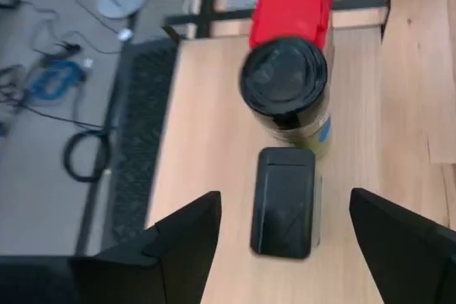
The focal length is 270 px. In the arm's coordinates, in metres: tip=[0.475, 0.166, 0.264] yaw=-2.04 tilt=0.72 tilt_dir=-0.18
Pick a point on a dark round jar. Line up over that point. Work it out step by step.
Dark round jar: pixel (285, 80)
Spot straight below the gripper: (300, 212)
Error right in the picture ≈ -0.001 m
Error up in the picture ≈ 0.059 m
Picture right, in the arm's axes = (cos(yaw), sin(yaw)) = (cos(-2.04), sin(-2.04)) = (-0.452, -0.892)
Picture up, in the arm's axes = (-sin(yaw), cos(yaw)) = (0.892, -0.452)
Move = error right × picture right + error up × picture up = -0.001 × (-0.452, -0.892) + 0.059 × (0.892, -0.452) = (0.053, -0.026) m
New position = tip + move = (0.475, 0.166) + (0.053, -0.026) = (0.528, 0.140) m
Length of the move = √(0.053² + (-0.026)²) = 0.059 m
Lined up to begin with (within 0.02 m)? 0.059 ≥ 0.02, so no
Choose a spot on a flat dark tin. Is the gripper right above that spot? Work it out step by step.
Flat dark tin: pixel (285, 201)
Spot straight below the gripper: (300, 212)
Error right in the picture ≈ -0.008 m
Error up in the picture ≈ 0.006 m
Picture right, in the arm's axes = (cos(yaw), sin(yaw)) = (cos(-2.04), sin(-2.04)) = (-0.452, -0.892)
Picture up, in the arm's axes = (-sin(yaw), cos(yaw)) = (0.892, -0.452)
Move = error right × picture right + error up × picture up = -0.008 × (-0.452, -0.892) + 0.006 × (0.892, -0.452) = (0.009, 0.004) m
New position = tip + move = (0.475, 0.166) + (0.009, 0.004) = (0.484, 0.170) m
Length of the move = √(0.009² + 0.004²) = 0.010 m
Lined up (within 0.02 m)? 0.010 < 0.02, so yes
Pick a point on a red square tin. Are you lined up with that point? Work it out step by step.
Red square tin: pixel (290, 19)
Spot straight below the gripper: (300, 212)
Error right in the picture ≈ 0.000 m
Error up in the picture ≈ 0.117 m
Picture right, in the arm's axes = (cos(yaw), sin(yaw)) = (cos(-2.04), sin(-2.04)) = (-0.452, -0.892)
Picture up, in the arm's axes = (-sin(yaw), cos(yaw)) = (0.892, -0.452)
Move = error right × picture right + error up × picture up = 0.000 × (-0.452, -0.892) + 0.117 × (0.892, -0.452) = (0.104, -0.053) m
New position = tip + move = (0.475, 0.166) + (0.104, -0.053) = (0.579, 0.113) m
Length of the move = √(0.104² + (-0.053)²) = 0.117 m
Lined up (within 0.02 m)? 0.117 ≥ 0.02, so no
